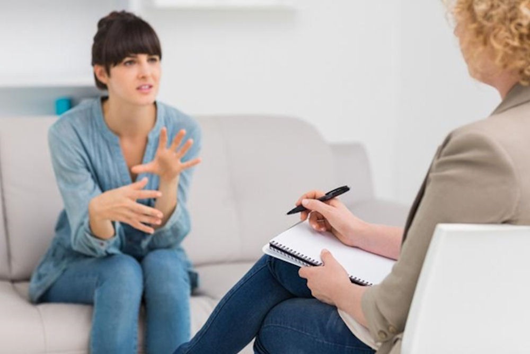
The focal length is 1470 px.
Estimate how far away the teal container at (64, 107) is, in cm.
517.3
